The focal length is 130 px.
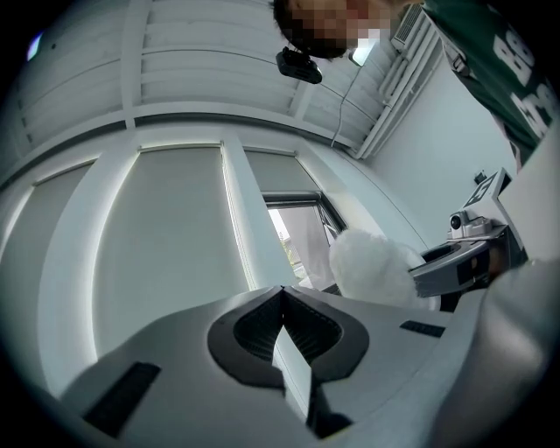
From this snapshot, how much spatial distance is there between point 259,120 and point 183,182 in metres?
1.105

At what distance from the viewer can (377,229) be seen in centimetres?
80.1

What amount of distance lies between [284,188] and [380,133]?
210.8 centimetres

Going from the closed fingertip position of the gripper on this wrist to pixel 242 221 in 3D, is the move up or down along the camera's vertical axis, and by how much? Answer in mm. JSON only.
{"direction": "up", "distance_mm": 62}

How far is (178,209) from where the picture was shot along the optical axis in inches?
23.59

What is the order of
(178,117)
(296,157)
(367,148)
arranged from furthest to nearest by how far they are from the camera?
(367,148)
(296,157)
(178,117)

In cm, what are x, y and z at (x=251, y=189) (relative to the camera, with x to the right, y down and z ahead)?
(-13.7, -16.3, 60.3)

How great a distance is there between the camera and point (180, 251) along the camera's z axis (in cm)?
49.1

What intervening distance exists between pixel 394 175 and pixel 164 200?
2.830 meters

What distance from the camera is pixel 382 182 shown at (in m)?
1.663

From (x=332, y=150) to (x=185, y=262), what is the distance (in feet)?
6.522

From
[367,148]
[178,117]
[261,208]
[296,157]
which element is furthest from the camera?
[367,148]

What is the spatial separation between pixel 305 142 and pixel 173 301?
173.1 cm

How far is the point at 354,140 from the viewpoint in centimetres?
187.9

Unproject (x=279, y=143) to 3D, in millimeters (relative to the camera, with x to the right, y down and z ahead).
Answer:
(-12, -882, 1305)

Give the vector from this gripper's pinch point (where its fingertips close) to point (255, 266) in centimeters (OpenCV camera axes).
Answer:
(-9.7, 9.9, 34.6)

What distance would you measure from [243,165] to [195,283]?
0.637 meters

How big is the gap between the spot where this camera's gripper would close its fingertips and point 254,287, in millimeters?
448

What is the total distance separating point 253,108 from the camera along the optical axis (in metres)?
0.988

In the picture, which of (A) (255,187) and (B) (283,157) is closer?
(A) (255,187)

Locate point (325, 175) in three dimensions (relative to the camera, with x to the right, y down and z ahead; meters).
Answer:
(0.421, -0.452, 1.152)

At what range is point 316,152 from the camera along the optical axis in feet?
4.057

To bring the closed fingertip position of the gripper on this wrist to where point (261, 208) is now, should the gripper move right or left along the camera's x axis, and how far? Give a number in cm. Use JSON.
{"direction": "left", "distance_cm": 9.0}

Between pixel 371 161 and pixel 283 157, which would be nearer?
pixel 283 157

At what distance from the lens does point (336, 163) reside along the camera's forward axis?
1.265m

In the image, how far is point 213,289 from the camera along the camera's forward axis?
45.8cm

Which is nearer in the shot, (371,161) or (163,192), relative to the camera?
(163,192)
